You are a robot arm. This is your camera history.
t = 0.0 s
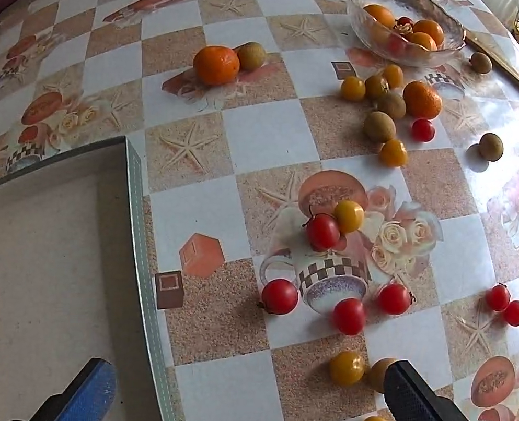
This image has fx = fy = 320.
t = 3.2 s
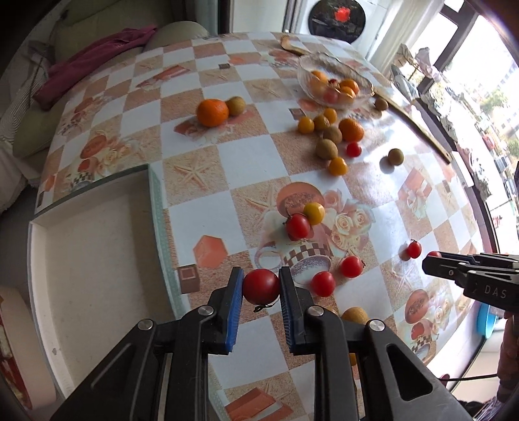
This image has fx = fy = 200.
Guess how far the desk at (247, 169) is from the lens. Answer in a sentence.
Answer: Seen from the camera, the desk at (247, 169) lies at a depth of 0.211 metres.
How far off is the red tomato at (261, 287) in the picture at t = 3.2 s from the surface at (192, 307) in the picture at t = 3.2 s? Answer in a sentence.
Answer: The segment joining the surface at (192, 307) in the picture at t = 3.2 s and the red tomato at (261, 287) in the picture at t = 3.2 s has a length of 0.091 metres.
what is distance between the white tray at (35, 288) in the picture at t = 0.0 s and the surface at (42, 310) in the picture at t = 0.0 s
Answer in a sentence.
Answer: The vector from the white tray at (35, 288) in the picture at t = 0.0 s to the surface at (42, 310) in the picture at t = 0.0 s has a length of 0.019 metres.
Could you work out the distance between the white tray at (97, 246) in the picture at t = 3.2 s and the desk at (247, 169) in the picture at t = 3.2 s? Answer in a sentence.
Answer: The desk at (247, 169) in the picture at t = 3.2 s lies at a distance from the white tray at (97, 246) in the picture at t = 3.2 s of about 0.188 metres.
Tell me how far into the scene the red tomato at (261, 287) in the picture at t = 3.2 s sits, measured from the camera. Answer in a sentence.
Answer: The z-distance from the camera to the red tomato at (261, 287) in the picture at t = 3.2 s is 0.110 metres.
